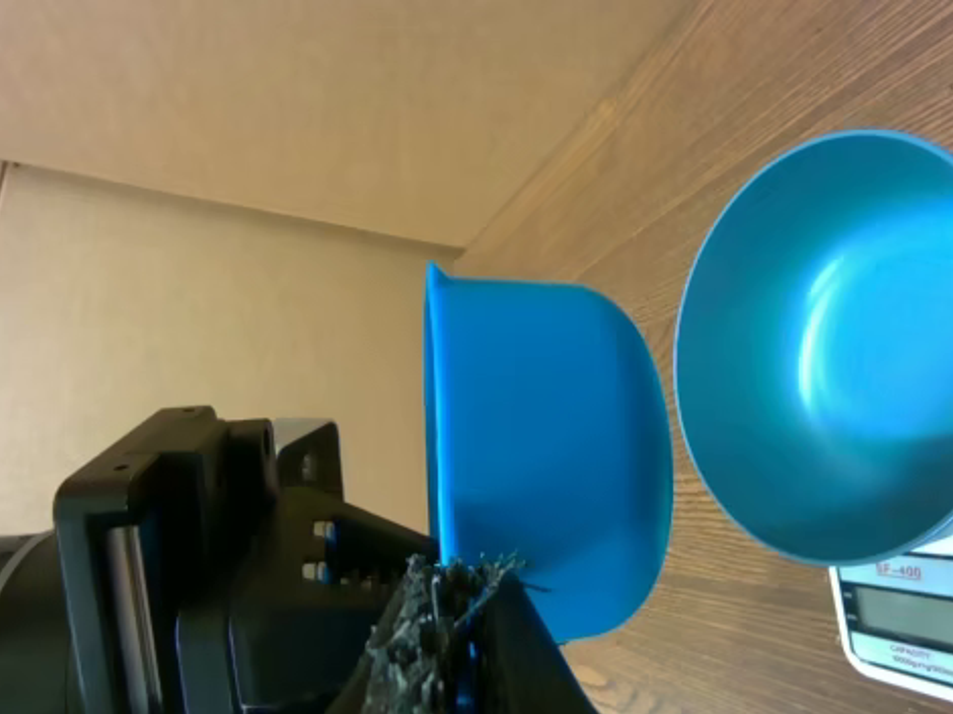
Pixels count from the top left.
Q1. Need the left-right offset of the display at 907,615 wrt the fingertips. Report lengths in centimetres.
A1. right 19.1 centimetres

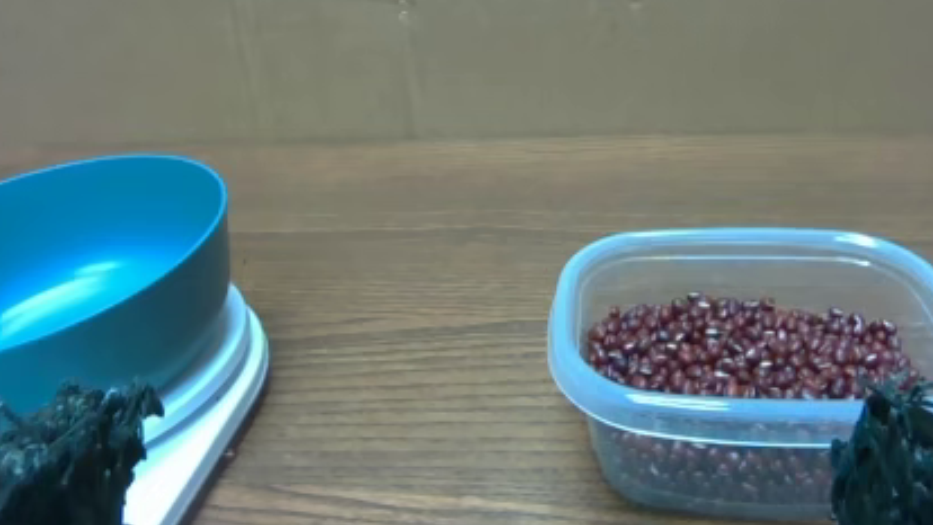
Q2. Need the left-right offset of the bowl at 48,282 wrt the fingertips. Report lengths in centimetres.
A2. left 24.2 centimetres

